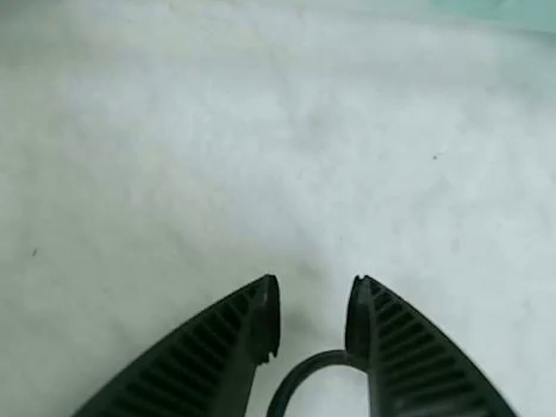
- Please report the distance between the lens and the point at x=513, y=391.
- 16.3 centimetres
- Give me the depth of the point at x=500, y=195.
- 17.7 centimetres
- Let me know the depth of the point at x=110, y=190.
- 16.8 centimetres
- Tell me the distance between the point at x=481, y=280 and the point at x=513, y=391.
- 3.5 centimetres
- What is the depth value of the point at x=475, y=194?
- 17.7 centimetres
